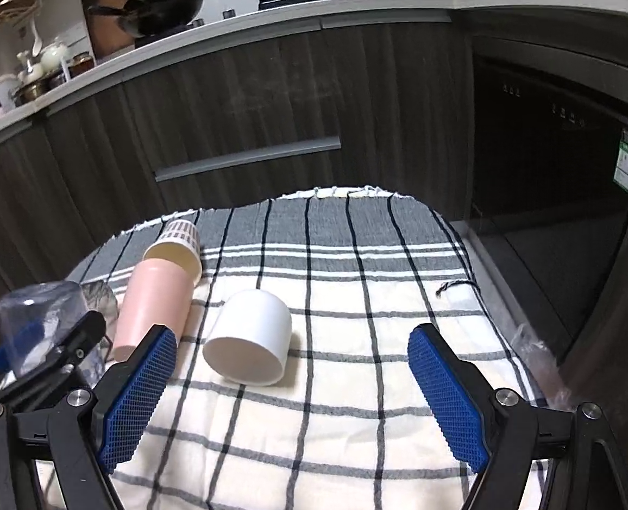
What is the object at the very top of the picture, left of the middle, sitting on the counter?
It is a dark pan, only partly in view.
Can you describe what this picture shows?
A gripper with blue pads reaches over several cups lying on a cloth-covered surface, with dark kitchen cabinets behind.
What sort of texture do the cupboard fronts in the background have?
Dark wood grain
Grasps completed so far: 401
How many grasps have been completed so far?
401 grasps
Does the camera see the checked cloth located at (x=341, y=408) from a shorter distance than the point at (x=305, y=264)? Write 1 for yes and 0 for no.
1
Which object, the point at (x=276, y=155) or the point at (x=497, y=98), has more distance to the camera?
point at (x=276, y=155)
